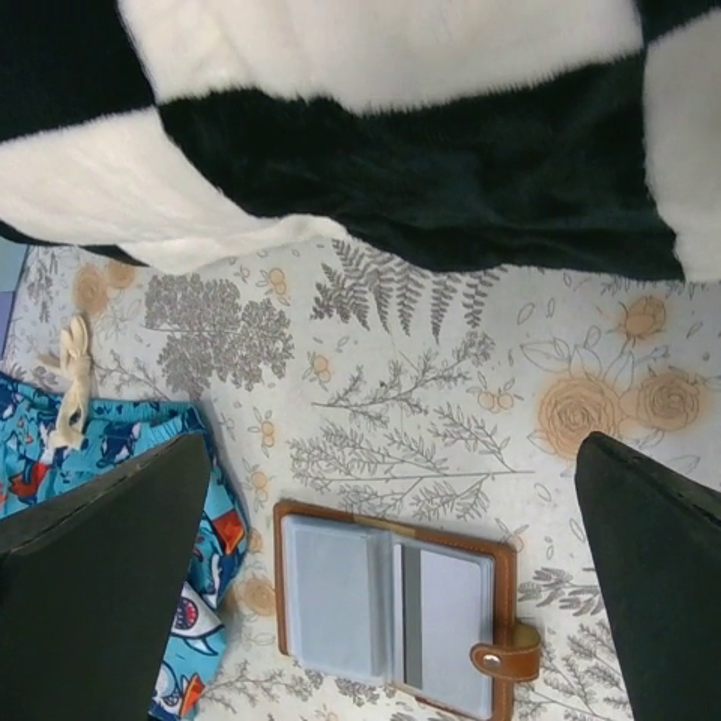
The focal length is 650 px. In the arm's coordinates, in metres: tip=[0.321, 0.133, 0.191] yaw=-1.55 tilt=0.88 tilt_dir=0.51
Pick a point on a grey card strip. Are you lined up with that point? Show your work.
Grey card strip: pixel (410, 577)
Where the gripper would land if lowered straight down: (588, 361)
Offset right in the image ≈ -0.092 m
Offset up in the image ≈ -0.125 m
Image right, in the arm's axes = (cos(yaw), sin(yaw)) = (cos(-1.55), sin(-1.55)) = (0.021, -1.000)
Image up, in the arm's axes = (-sin(yaw), cos(yaw)) = (1.000, 0.021)
Move = offset right × image right + offset up × image up = -0.092 × (0.021, -1.000) + (-0.125) × (1.000, 0.021) = (-0.127, 0.089) m
Goal = tip + move = (0.321, 0.133) + (-0.127, 0.089) = (0.194, 0.222) m
Distance to move = √((-0.127)² + 0.089²) = 0.155 m
Lined up (within 0.02 m)? 0.155 ≥ 0.02, so no
